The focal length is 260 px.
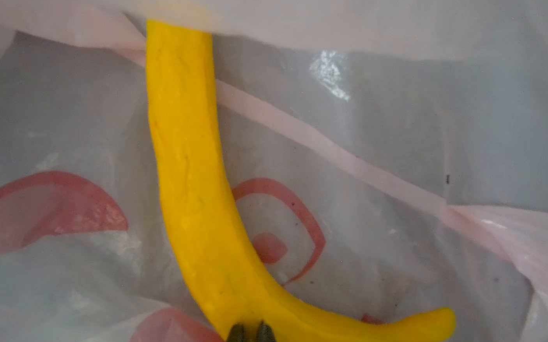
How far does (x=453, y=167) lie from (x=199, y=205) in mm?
126

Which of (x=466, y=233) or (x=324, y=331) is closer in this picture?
(x=324, y=331)

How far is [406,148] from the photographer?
137mm

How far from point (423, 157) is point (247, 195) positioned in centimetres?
9.0

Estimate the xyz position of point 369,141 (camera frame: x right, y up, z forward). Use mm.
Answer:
(46, 13, 135)

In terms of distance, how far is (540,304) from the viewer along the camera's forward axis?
0.137 metres

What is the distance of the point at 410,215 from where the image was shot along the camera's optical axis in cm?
13.4

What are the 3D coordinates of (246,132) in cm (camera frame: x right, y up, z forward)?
(-1.4, 1.7, 12.6)

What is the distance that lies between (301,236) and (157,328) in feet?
0.252

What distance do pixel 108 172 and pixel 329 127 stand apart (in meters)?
0.107

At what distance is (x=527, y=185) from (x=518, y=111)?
0.036 meters

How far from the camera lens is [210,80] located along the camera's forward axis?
0.110 meters

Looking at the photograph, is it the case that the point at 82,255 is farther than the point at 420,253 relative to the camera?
No

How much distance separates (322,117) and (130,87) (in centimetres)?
9.2

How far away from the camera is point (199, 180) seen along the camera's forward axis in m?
0.101

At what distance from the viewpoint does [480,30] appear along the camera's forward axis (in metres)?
0.151

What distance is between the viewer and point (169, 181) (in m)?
0.100

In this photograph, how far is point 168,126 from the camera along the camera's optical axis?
0.330 feet

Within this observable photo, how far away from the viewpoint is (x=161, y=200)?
0.102 m

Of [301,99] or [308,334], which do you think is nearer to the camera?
[308,334]

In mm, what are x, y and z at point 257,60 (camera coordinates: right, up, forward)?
(-9, 50, 130)
